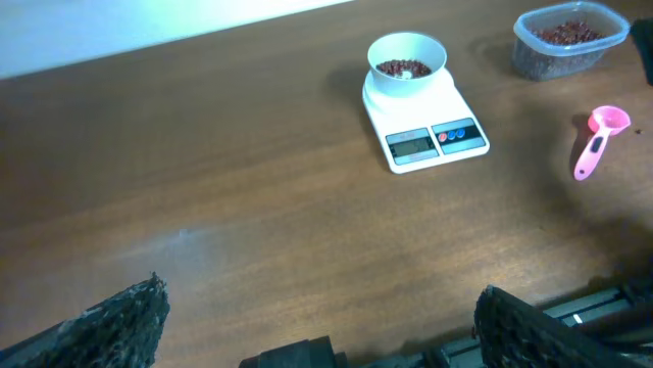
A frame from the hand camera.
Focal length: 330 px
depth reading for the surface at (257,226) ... 45.7 centimeters
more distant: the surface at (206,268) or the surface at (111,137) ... the surface at (111,137)
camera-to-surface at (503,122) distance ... 53.3 centimeters
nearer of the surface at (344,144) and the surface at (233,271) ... the surface at (233,271)
